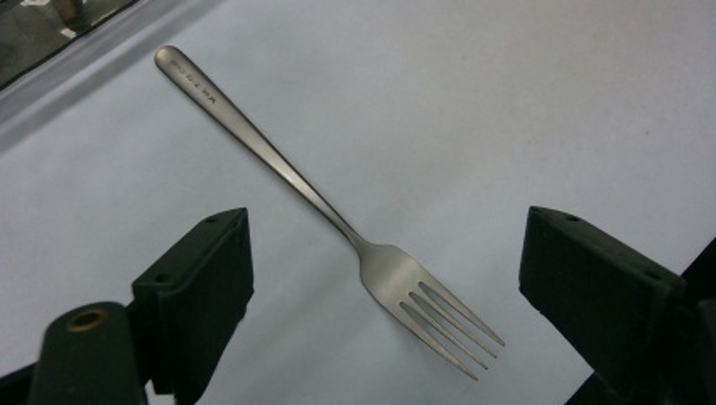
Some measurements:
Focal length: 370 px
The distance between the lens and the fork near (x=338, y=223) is 16 centimetres.
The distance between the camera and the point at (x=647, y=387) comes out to 7 centimetres.
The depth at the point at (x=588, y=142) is 18 centimetres.
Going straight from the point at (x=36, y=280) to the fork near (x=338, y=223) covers 12 centimetres.
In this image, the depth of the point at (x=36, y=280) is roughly 15 centimetres.
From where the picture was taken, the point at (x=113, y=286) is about 15 centimetres away.
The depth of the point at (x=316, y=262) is 16 centimetres.
